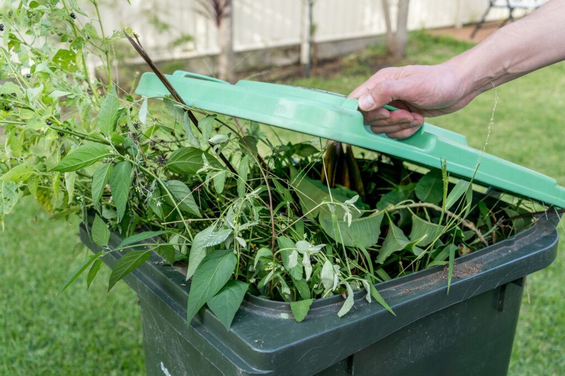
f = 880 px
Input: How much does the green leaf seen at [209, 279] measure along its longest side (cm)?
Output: 10.8 cm
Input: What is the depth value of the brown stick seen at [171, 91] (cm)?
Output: 123.2 cm
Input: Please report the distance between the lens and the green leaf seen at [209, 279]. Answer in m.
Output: 1.144 m
